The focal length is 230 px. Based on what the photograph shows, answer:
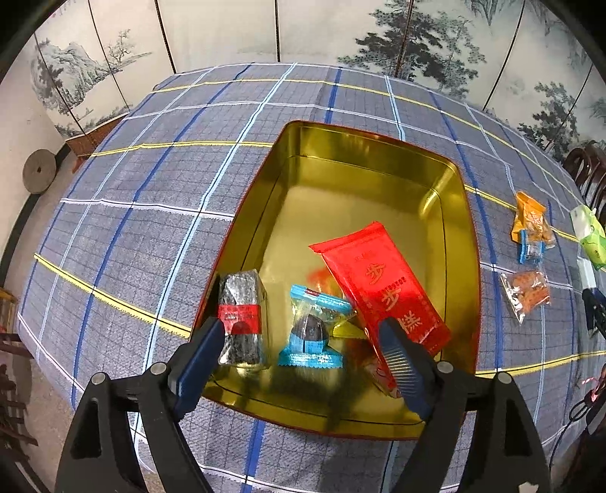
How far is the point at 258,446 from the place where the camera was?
127 millimetres

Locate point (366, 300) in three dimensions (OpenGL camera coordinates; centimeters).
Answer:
(3.9, -2.6, -13.6)

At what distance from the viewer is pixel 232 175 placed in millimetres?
231

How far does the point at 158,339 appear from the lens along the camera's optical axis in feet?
0.516

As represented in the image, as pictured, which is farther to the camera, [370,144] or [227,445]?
[370,144]

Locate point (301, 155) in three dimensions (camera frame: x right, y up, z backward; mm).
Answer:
(-1, 110, -234)

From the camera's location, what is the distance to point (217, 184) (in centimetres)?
22.6

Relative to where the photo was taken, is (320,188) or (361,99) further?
(361,99)

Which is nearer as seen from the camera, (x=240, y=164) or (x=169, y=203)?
(x=169, y=203)

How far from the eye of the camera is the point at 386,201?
0.216 metres

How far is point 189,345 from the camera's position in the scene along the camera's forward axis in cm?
8.2

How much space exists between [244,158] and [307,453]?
288 millimetres

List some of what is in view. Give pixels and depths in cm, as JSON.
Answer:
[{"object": "dark seaweed pack", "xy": [242, 315], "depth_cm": 13.4}, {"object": "gold tin", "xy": [460, 228], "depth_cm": 16.7}]

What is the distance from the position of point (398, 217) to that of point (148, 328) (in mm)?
249

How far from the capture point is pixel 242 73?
37.3 cm

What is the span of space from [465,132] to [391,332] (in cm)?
41.5

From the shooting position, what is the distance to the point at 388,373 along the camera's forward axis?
0.128 meters

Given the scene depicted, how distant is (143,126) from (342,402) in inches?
19.07
